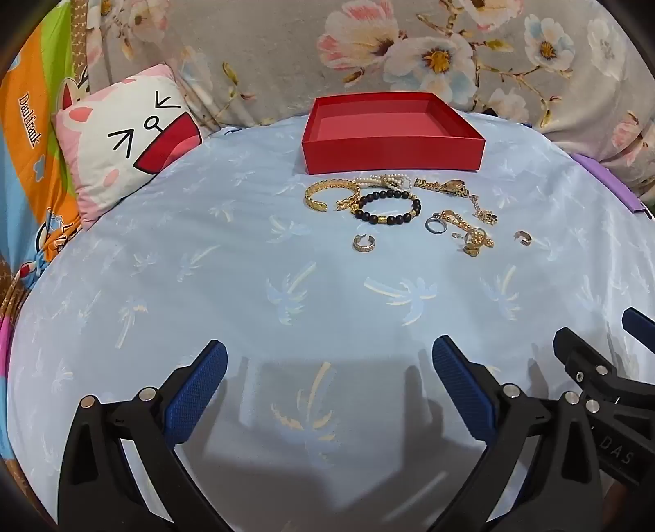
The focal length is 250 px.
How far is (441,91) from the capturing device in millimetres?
442

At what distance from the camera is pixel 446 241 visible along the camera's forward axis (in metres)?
0.199

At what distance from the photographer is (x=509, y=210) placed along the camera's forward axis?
224 millimetres

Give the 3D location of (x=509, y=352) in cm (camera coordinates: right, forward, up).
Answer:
(11.4, 12.0, -5.5)

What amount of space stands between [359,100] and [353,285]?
16.84 inches

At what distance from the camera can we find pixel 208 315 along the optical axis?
16.7cm

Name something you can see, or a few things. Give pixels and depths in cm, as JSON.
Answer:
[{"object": "shallow red cardboard box", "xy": [393, 154], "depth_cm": 28.4}, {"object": "pale blue palm-print sheet", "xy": [205, 266], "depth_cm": 20.6}]

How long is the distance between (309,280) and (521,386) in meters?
0.163

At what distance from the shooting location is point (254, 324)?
15.9 centimetres

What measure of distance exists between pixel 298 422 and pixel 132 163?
0.548m

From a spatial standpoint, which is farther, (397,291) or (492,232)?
(492,232)

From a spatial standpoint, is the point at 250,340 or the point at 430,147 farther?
the point at 430,147

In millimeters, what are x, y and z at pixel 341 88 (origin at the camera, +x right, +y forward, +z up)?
(32, 477, 410)

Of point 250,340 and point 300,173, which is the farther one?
point 300,173

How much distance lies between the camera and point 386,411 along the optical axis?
112 mm

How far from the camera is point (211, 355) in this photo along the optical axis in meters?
0.096

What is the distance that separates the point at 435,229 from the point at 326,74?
476 millimetres

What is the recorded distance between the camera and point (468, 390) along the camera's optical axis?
0.236 ft
